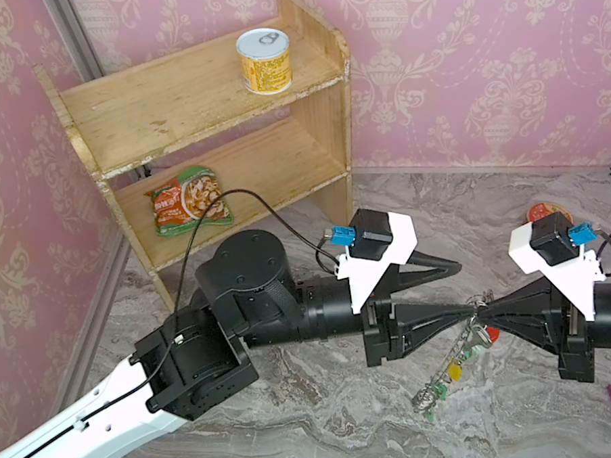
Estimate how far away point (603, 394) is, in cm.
88.0
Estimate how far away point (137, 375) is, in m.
0.42
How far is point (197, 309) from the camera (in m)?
0.46
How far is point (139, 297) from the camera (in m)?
1.01
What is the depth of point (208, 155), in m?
0.97
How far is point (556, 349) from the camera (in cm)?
46.2
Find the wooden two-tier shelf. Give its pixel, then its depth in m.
(195, 147), 0.689 m
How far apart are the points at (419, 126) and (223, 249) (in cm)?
85.0
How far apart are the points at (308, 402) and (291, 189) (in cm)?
37.5
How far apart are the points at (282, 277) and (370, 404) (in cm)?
56.4
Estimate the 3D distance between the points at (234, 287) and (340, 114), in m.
0.53
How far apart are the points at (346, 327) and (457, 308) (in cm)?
9.9
